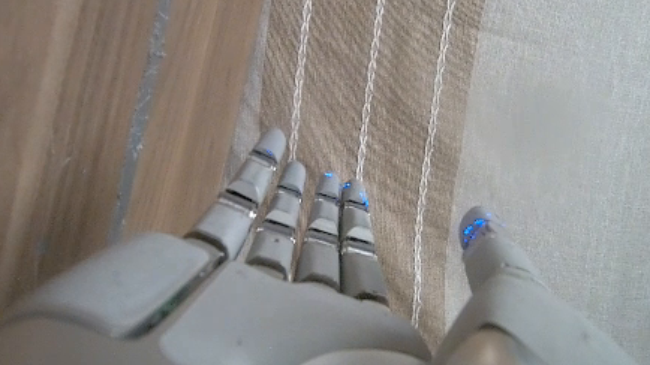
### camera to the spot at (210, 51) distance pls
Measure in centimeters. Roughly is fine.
Maybe 35 centimeters.

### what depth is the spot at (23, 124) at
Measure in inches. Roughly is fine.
Depth: 6 inches.

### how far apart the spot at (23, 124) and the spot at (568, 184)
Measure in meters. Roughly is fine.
My estimate is 0.66 meters.

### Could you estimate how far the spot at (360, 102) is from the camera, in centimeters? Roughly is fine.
Approximately 52 centimeters.

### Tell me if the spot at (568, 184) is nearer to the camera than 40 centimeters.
No

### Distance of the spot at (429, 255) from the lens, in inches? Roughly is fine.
Depth: 21 inches.

